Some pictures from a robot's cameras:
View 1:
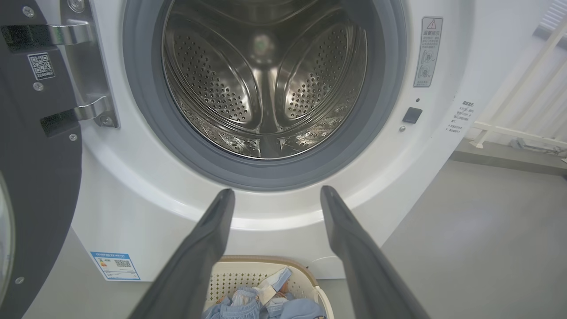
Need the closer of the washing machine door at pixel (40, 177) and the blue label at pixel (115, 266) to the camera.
the washing machine door

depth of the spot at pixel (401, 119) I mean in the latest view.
about 309 millimeters

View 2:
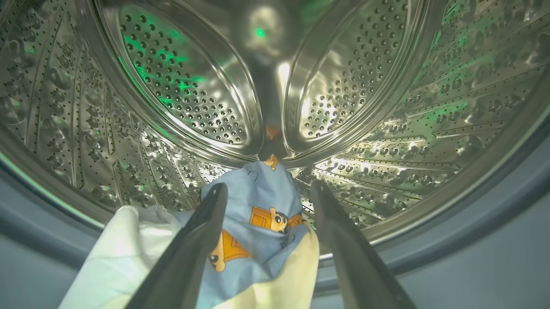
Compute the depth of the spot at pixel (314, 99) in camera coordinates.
about 371 millimeters

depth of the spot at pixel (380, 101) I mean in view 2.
about 370 millimeters

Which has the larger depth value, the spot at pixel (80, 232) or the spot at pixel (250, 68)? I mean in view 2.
the spot at pixel (250, 68)

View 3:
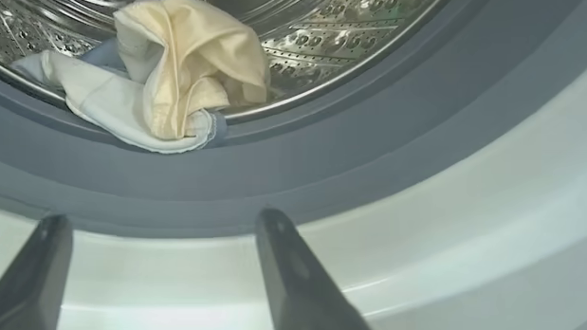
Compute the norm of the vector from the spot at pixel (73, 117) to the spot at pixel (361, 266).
about 177 millimeters

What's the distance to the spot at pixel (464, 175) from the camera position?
about 240 millimeters

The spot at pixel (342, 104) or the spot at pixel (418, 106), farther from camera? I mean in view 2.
the spot at pixel (342, 104)

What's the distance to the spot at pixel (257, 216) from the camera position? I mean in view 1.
about 390 millimeters

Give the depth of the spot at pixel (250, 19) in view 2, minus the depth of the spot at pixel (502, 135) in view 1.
-1103 millimeters

